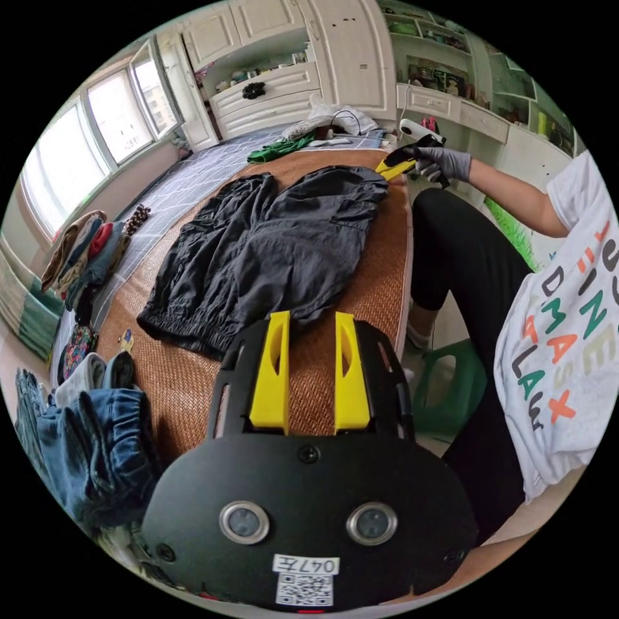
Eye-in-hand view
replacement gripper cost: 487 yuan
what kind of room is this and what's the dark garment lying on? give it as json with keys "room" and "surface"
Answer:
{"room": "bedroom", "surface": "brown woven mat on a bed"}
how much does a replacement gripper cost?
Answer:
a replacement gripper costs 487 yuan.
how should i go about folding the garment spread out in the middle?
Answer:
smooth out the wrinkles first, then fold one leg over the other and bring the waistband toward the hems.
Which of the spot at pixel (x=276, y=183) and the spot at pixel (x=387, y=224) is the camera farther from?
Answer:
The spot at pixel (x=276, y=183)
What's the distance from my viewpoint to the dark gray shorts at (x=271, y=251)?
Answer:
0.288 m
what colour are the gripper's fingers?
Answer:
bright yellow
